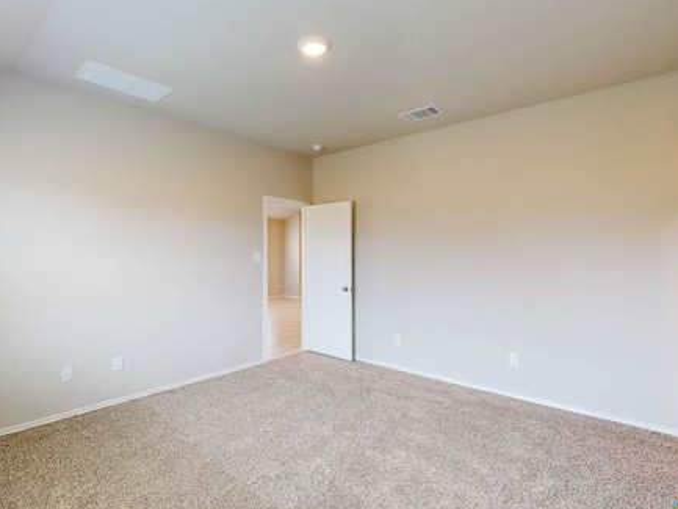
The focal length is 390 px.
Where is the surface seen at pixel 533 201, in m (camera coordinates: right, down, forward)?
(1.70, -0.48, 3.65)

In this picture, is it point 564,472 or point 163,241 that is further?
point 163,241

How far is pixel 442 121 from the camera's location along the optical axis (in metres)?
3.94

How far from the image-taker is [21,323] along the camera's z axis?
2.63 m

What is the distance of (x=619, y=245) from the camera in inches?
129

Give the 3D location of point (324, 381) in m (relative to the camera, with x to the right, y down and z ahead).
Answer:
(-0.17, 1.29, 3.96)

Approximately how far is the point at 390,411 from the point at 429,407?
0.35 metres

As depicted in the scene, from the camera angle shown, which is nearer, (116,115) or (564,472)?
(564,472)

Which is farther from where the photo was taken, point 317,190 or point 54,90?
point 317,190

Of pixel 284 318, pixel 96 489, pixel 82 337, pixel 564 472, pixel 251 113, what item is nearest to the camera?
pixel 96 489

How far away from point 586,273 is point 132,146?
4028mm

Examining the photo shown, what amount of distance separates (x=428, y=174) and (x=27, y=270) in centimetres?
376

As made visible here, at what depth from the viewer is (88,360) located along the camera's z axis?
3.01 m

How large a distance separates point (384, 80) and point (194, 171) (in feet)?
6.74

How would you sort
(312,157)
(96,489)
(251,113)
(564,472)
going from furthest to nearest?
(312,157)
(251,113)
(564,472)
(96,489)

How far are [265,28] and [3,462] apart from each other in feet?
10.2

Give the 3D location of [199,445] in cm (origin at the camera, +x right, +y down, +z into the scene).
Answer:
(-96, 130, 255)

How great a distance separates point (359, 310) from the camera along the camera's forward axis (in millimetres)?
4791

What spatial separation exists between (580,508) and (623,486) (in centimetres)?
42

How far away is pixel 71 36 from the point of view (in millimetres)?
2170

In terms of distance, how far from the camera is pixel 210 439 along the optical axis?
2650 millimetres

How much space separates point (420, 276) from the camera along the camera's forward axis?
14.1ft

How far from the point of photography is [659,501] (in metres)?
2.25
